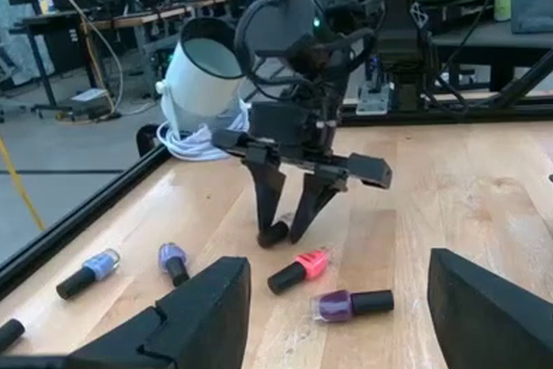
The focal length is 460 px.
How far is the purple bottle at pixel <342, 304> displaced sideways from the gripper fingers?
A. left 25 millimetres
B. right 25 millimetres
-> B. right 25 millimetres
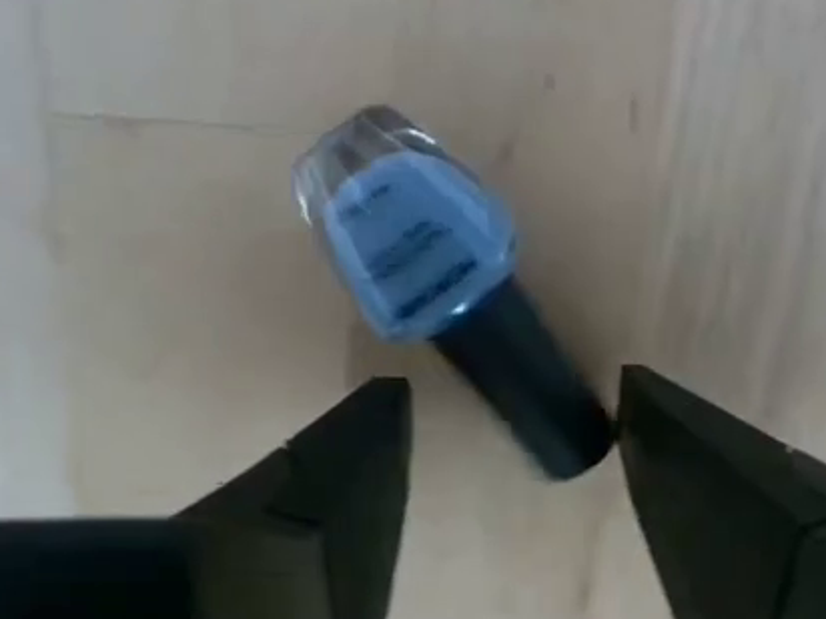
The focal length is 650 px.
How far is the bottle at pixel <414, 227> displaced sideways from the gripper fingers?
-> left 15 millimetres
